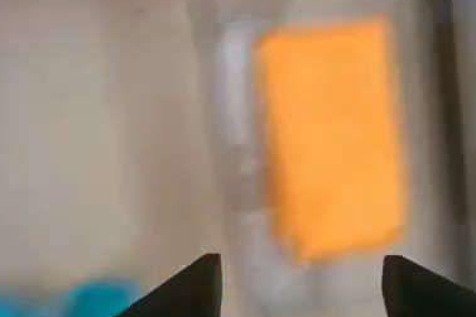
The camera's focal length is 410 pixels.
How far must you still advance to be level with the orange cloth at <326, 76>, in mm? 168
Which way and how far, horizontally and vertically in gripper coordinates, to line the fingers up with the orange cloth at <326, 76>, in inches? right by 0.9 and up by 1.8
